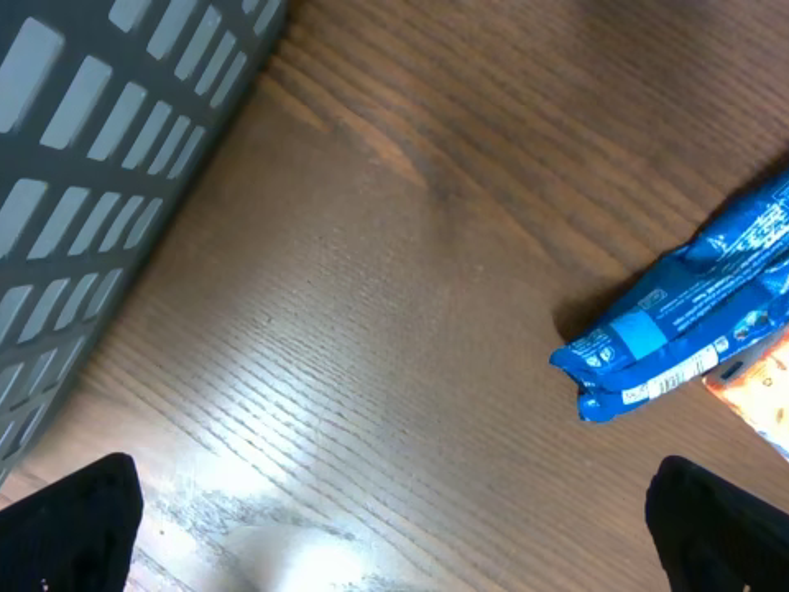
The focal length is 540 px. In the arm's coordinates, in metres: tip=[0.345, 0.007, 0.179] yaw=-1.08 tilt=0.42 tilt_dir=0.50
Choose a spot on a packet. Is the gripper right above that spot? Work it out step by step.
Packet: at (735, 282)
Going straight down, the gripper lands at: (389, 346)
Error right in the image ~ 0.166 m
Error up in the image ~ 0.036 m
Image right, in the arm's axes = (cos(yaw), sin(yaw)) = (cos(-1.08), sin(-1.08)) = (0.471, -0.882)
Image up, in the arm's axes = (-sin(yaw), cos(yaw)) = (0.882, 0.471)
Move = error right * image right + error up * image up = 0.166 * (0.471, -0.882) + 0.036 * (0.882, 0.471) = (0.110, -0.129) m
New position = tip + move = (0.345, 0.007) + (0.110, -0.129) = (0.455, -0.122) m
Length of the move = sqrt(0.110**2 + (-0.129)**2) = 0.170 m
Lined up (within 0.02 m)? 0.170 >= 0.02, so no
